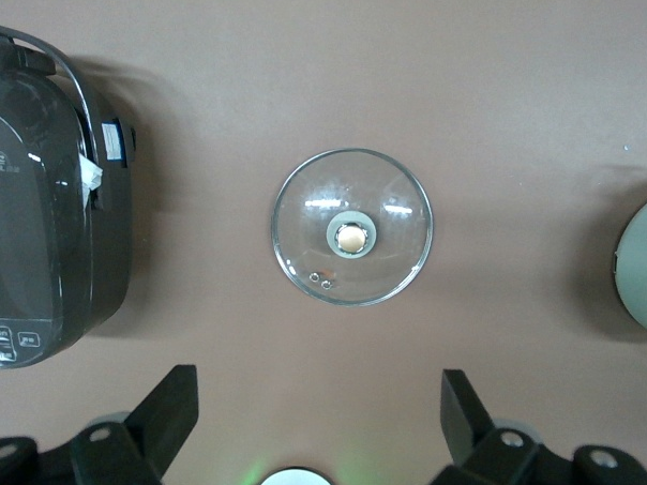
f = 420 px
Operator: Compute the left/right, up/down and forward/back components of the move to the lid @ <354, 218>, in the hand frame. Use a full sentence.
Robot: The three-part move needed to put the fingertips on the lid @ <354, 218> is 0.8 inches right, 1.9 inches up and 16.6 inches forward.
